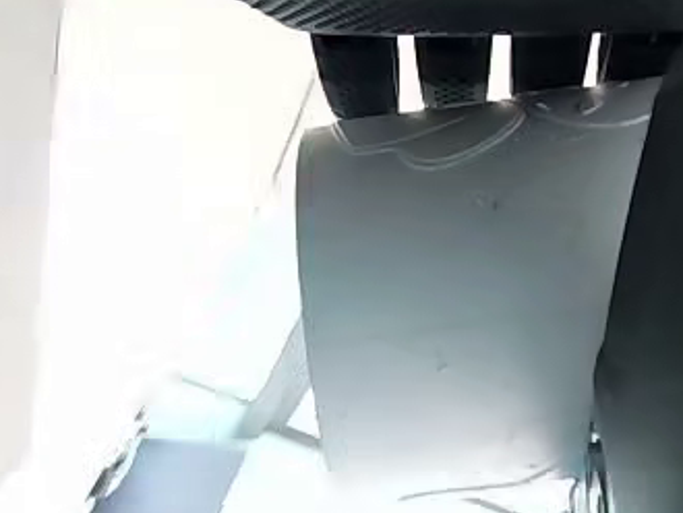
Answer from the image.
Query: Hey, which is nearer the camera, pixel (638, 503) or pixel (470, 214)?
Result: pixel (638, 503)
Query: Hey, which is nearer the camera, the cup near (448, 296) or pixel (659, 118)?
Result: pixel (659, 118)
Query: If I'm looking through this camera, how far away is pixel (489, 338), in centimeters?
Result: 8
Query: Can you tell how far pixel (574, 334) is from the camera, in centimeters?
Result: 8
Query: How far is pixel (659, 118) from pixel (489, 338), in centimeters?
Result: 4
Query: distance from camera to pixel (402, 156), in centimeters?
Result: 9
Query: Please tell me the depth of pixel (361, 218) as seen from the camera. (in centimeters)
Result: 9
